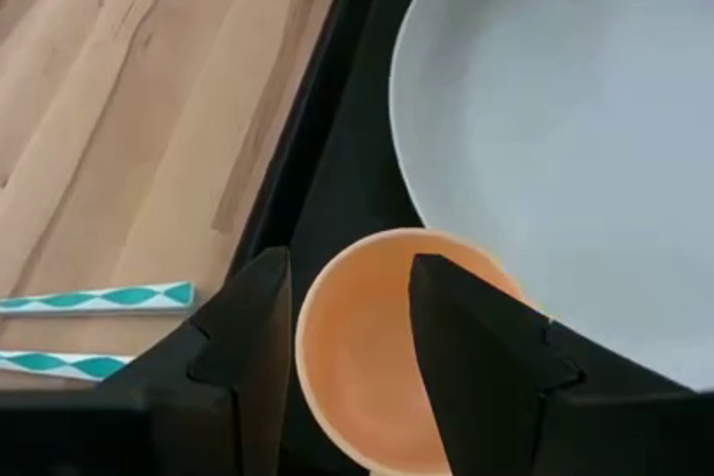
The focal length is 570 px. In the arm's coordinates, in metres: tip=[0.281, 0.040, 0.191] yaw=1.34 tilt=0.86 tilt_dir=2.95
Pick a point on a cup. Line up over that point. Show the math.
Cup: pixel (354, 343)
Spot straight below the gripper: (344, 381)
Gap right in the picture ≈ 0.004 m
Gap up in the picture ≈ 0.015 m
Picture right, in the arm's axes = (cos(yaw), sin(yaw)) = (cos(1.34), sin(1.34)) = (0.229, 0.973)
Picture up, in the arm's axes = (-sin(yaw), cos(yaw)) = (-0.973, 0.229)
Move = gap right · picture right + gap up · picture up = 0.004 · (0.229, 0.973) + 0.015 · (-0.973, 0.229) = (-0.014, 0.007) m
Target = tip + move = (0.281, 0.040) + (-0.014, 0.007) = (0.267, 0.047) m
Length of the move = √((-0.014)² + 0.007²) = 0.016 m
Lined up already (within 0.02 m)? 0.016 < 0.02, so yes
